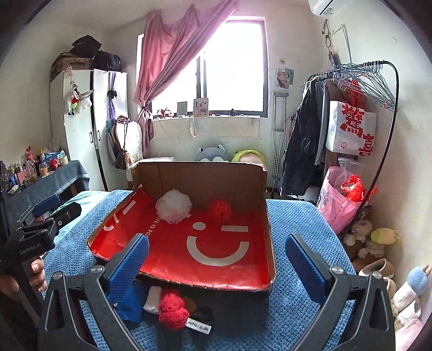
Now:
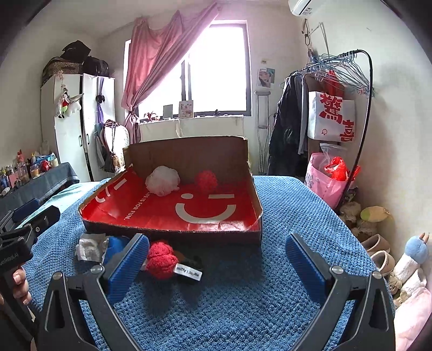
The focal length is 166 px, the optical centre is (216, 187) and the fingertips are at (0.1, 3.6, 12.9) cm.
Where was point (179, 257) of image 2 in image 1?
[190, 308]
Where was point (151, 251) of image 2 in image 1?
[164, 304]
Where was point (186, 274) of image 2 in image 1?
[197, 329]
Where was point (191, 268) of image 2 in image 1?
[202, 323]
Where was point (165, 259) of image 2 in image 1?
[177, 315]
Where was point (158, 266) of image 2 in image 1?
[171, 321]
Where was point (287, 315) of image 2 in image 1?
out of view
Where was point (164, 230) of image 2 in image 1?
[175, 282]
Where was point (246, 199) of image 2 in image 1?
[260, 237]
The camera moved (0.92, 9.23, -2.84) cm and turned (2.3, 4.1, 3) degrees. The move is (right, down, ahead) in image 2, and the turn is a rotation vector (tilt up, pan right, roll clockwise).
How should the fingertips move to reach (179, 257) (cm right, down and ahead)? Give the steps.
Same point in image 1: (190, 308)
Lens distortion: too large to triangulate
Depth ≈ 22.7 cm
Right of the camera ≈ -5.5 cm
Down from the camera ≈ 10.4 cm
From the fingertips = (right, down, depth) − fingertips = (-5.5, 10.4, 22.7) − (0.1, 3.6, 12.9) = (-5.6, 6.8, 9.8) cm
Would the fingertips close on that exact spot? no
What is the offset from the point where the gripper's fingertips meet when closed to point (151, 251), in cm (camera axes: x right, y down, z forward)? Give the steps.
Same point in image 1: (164, 304)
Lens distortion: too large to triangulate
Depth ≈ 20.1 cm
Right of the camera ≈ -8.8 cm
Down from the camera ≈ 8.7 cm
From the fingertips = (right, down, depth) − fingertips = (-8.8, 8.7, 20.1) − (0.1, 3.6, 12.9) = (-8.9, 5.1, 7.2) cm
Would the fingertips close on that exact spot? no
